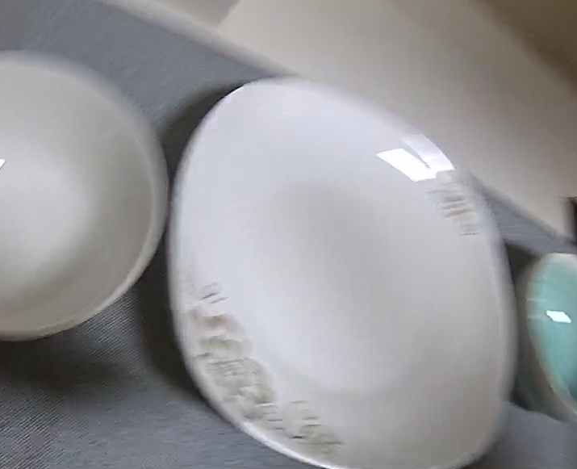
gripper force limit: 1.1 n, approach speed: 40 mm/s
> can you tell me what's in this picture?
a slightly blurry view of a white dish with a faint floral-looking pattern, with a plain white bowl on its left and part of a teal one on its right.
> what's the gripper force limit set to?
1.1 n
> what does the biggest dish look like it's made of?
it looks like glazed ceramic or porcelain.
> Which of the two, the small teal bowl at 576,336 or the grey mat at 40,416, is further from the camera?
small teal bowl
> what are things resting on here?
they're sitting on a grey, fabric-looking surface.
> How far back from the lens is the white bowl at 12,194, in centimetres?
23
